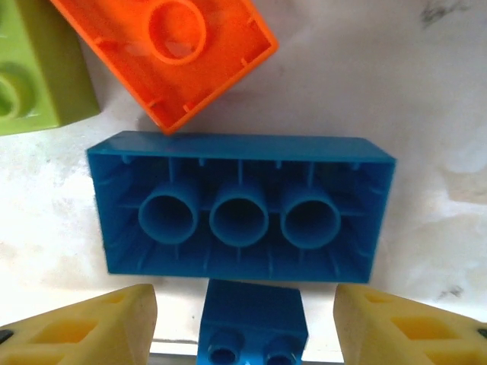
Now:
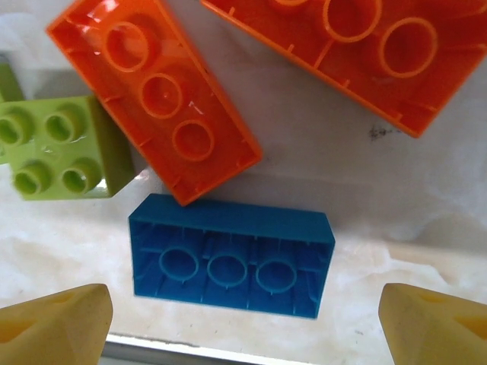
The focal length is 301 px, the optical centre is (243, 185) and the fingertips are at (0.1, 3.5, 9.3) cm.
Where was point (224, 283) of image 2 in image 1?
[236, 242]
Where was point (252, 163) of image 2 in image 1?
[264, 57]
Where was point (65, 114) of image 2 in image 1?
out of view
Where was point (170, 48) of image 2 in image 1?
out of view
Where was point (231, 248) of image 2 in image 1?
[243, 187]
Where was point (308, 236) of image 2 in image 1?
[356, 156]
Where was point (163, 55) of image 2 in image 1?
out of view
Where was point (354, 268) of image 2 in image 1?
[399, 218]
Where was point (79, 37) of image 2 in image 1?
out of view
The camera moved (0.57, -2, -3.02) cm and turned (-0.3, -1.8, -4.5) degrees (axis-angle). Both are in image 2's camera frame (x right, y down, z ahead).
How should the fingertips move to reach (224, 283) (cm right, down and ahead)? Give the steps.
Match in image 1: (236, 242)
Lens distortion: small
With the camera's turn undone = (236, 242) rotated by (0.3, 1.8, 4.5) degrees = (241, 240)
Parallax in y = 240 - 283 = -43 px
Pixels from centre = 240 - 185 = 55 px
Depth = (focal length * move down - pixels from centre * move ahead) / parallax = (301 * (-2) - 55 * (-3.02)) / (-43) = (-602 - (-166.1)) / (-43) = -435.9 / (-43) = 10.1 cm
Right of the camera = (x - centre x) * depth / focal length = (224 - 243) * 10.1 / 301 = -0.6 cm
Down from the camera = (y - centre y) * depth / focal length = (283 - 185) * 10.1 / 301 = 3.3 cm
From the fingertips = (right, down, depth) - fingertips = (-0.6, 3.3, 10.1) - (0.1, 3.5, 9.3) = (-0.7, -0.2, 0.8) cm
Between the fingers? maybe
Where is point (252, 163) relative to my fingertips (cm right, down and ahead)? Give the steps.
Match in image 1: (264, 57)
Lens distortion: small
With the camera's turn undone = (264, 57) rotated by (0.3, 1.8, 4.5) degrees = (284, 57)
Parallax in y = 57 - 163 = -106 px
Pixels from centre = 57 - 185 = -128 px
Depth = (focal length * move down - pixels from centre * move ahead) / parallax = (301 * (-2) - (-128) * (-3.02)) / (-106) = (-602 - 386.56) / (-106) = -988.56 / (-106) = 9.3 cm
Right of the camera = (x - centre x) * depth / focal length = (252 - 243) * 9.3 / 301 = 0.3 cm
Down from the camera = (y - centre y) * depth / focal length = (163 - 185) * 9.3 / 301 = -0.7 cm
From the fingertips = (right, down, depth) - fingertips = (0.3, -0.7, 9.3) - (0.1, 3.5, 9.3) = (0.2, -4.2, 0.0) cm
Between the fingers? no
